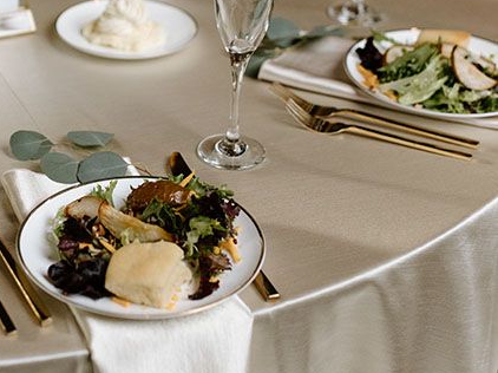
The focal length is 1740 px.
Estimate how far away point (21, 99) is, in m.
1.59
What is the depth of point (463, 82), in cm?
156.8
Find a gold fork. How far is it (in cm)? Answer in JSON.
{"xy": [373, 119], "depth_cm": 155.7}
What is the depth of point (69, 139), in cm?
151.3
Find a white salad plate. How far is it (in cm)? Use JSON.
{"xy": [47, 255], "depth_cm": 133.0}
